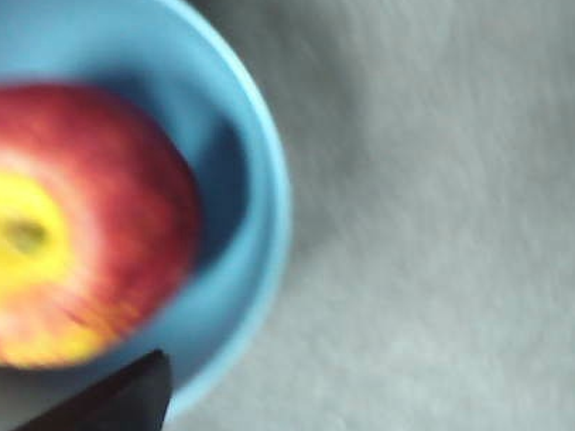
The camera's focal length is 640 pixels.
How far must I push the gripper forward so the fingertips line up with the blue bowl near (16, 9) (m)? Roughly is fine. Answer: 0.07
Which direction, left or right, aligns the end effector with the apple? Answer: left
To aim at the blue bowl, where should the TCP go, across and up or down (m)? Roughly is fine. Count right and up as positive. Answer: [-0.10, +0.06]
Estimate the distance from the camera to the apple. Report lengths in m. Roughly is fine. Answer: 0.14
